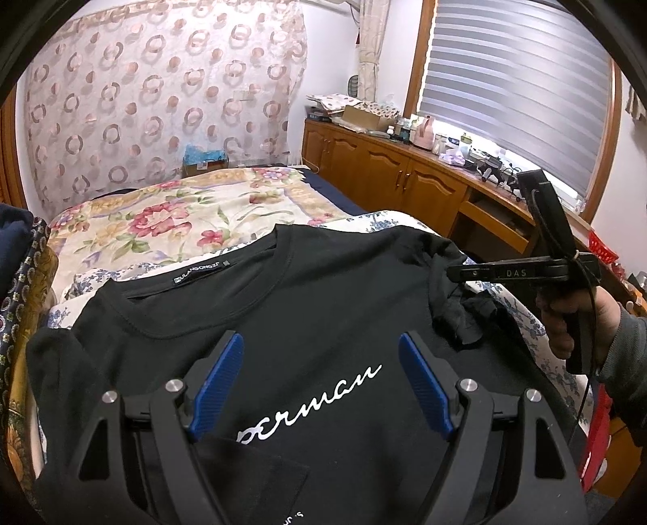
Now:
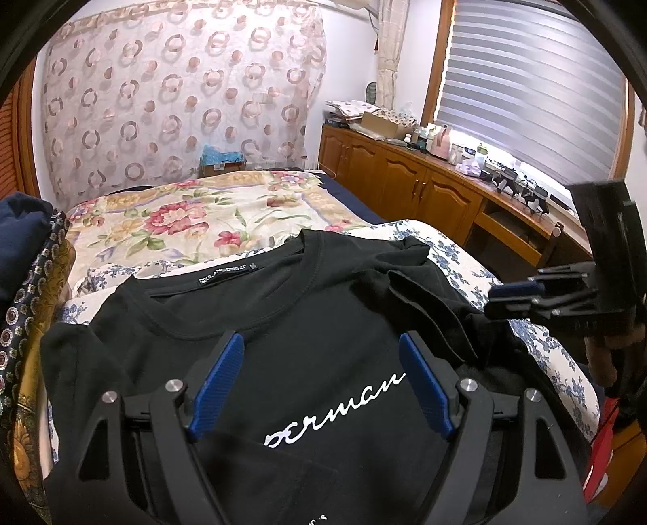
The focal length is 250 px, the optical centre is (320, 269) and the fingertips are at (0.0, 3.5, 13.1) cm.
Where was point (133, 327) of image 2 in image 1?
[109, 329]
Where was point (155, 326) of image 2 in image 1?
[130, 327]
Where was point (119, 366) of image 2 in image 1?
[97, 368]
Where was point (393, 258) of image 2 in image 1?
[370, 250]
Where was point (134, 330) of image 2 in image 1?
[110, 331]
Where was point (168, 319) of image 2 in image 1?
[143, 320]
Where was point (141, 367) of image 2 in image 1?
[117, 368]
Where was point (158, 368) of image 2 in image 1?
[134, 368]
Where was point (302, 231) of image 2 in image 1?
[276, 226]
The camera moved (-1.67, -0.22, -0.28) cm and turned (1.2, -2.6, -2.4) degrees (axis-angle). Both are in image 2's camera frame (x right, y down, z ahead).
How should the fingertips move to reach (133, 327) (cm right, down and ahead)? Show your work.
In image 1: (109, 329)
Lens distortion: too large to triangulate
Depth by eye ≈ 15.6 cm
Right of the camera ≈ -15.3 cm
Down from the camera ≈ 4.7 cm
Offset = (right, down, depth) − fingertips = (-15.3, 4.7, 15.6) − (0.0, 3.5, 13.1) = (-15.3, 1.2, 2.5) cm
Between the fingers? no
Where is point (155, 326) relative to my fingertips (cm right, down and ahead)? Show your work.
In image 1: (130, 327)
Lens distortion: too large to triangulate
Depth by eye ≈ 16.7 cm
Right of the camera ≈ -13.5 cm
Down from the camera ≈ 4.7 cm
Offset = (right, down, depth) − fingertips = (-13.5, 4.7, 16.7) − (0.0, 3.5, 13.1) = (-13.5, 1.2, 3.6) cm
Between the fingers? no
